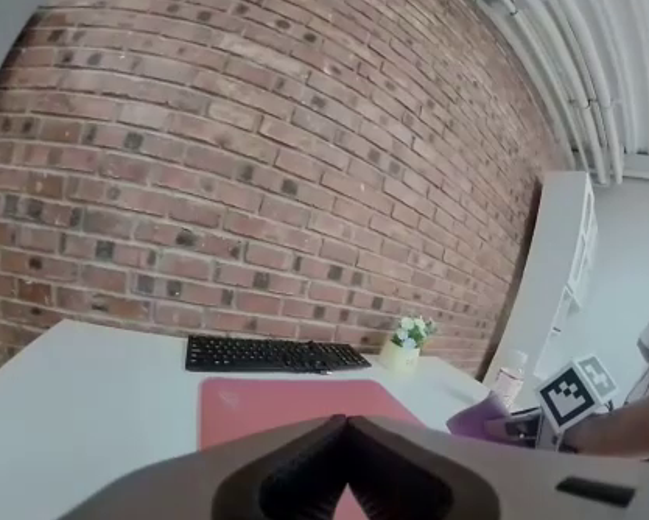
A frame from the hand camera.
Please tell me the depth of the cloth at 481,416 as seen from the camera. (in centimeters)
Its depth is about 27.5 centimeters.
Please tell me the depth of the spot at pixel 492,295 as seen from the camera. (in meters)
1.066 meters from the camera.
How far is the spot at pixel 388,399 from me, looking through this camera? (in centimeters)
Maybe 44.4 centimeters.
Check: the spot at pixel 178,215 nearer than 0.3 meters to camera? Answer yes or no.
no
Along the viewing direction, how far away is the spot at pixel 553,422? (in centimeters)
It's about 15.4 centimeters away.
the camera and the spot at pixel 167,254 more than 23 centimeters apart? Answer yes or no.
yes
